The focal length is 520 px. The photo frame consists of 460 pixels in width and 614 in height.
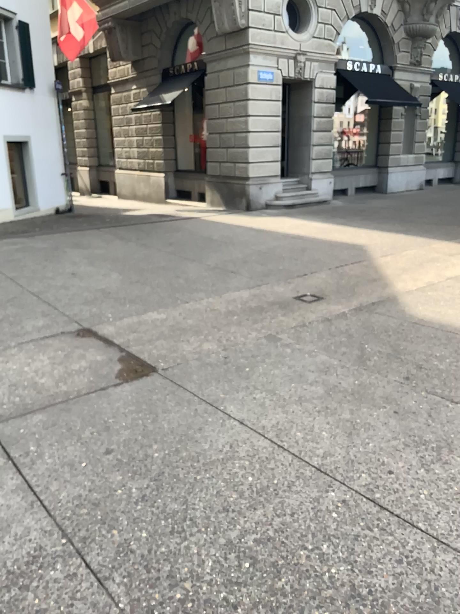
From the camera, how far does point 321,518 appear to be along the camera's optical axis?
2148 mm

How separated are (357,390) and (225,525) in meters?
1.43

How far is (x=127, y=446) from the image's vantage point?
8.84 ft

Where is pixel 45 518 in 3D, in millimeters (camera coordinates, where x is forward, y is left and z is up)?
(2189, 780, -924)

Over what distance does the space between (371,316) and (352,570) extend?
2944mm

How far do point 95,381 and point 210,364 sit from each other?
803 millimetres

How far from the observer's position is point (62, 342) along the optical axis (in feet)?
13.4

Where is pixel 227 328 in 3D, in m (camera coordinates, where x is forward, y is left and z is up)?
(4.37, 0.01, -0.24)

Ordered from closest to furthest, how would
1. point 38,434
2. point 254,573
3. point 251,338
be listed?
point 254,573 < point 38,434 < point 251,338

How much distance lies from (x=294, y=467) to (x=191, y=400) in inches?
35.2

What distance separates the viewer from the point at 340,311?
472 cm

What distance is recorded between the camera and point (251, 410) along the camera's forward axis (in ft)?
9.96

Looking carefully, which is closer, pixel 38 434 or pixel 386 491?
pixel 386 491

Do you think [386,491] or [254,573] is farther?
[386,491]

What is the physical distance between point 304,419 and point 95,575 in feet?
4.64

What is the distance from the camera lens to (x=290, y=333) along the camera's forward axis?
167 inches

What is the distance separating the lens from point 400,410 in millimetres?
2986

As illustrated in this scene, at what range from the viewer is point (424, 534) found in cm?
205

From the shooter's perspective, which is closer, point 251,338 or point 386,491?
point 386,491

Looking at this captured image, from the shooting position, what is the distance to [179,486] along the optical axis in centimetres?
236

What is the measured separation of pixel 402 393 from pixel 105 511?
6.25 feet

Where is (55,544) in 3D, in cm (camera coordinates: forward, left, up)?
(205, 69, -97)

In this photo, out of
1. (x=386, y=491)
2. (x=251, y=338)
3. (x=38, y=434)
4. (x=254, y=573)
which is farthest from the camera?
(x=251, y=338)
